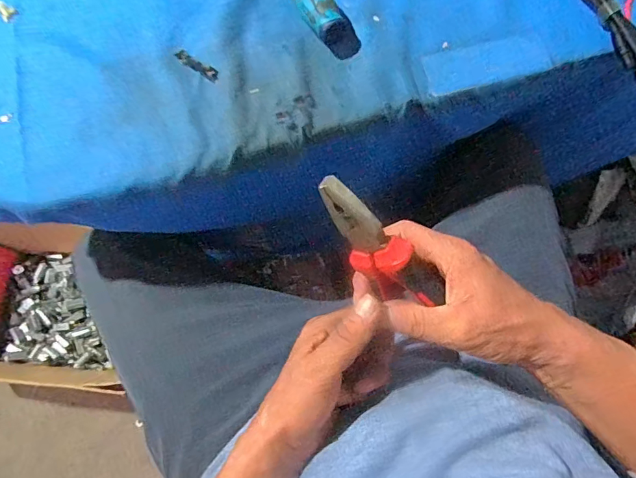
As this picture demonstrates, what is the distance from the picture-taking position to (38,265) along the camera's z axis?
960 millimetres

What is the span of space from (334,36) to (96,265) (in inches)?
13.79

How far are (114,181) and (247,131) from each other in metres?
0.121

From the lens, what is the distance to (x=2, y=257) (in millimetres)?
912

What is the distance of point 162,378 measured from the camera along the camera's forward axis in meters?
0.408

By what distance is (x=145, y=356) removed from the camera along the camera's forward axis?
0.418 meters

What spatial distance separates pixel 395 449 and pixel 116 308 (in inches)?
12.62

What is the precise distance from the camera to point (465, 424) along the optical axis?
27.1cm

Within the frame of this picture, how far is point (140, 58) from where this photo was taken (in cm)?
40.0

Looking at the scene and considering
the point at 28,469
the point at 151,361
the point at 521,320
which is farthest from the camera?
the point at 28,469

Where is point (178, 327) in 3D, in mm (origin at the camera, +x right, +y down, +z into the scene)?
(-139, 89, 428)

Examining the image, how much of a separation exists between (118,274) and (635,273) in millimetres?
972

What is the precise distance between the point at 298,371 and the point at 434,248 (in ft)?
0.398

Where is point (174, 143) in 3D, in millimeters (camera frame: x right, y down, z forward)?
(-123, -81, 377)

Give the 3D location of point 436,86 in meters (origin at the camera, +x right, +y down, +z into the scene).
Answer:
(0.105, -0.134, 0.383)

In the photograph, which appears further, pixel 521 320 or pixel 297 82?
pixel 297 82

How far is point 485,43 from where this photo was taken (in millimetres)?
395

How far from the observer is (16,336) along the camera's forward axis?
90.5 cm

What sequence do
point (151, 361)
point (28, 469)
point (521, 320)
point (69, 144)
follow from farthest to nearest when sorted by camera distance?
1. point (28, 469)
2. point (151, 361)
3. point (69, 144)
4. point (521, 320)

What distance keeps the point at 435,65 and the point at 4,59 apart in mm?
384

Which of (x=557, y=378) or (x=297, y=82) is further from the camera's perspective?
(x=297, y=82)

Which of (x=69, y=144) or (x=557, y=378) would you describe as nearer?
(x=557, y=378)

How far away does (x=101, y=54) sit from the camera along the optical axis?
0.404m
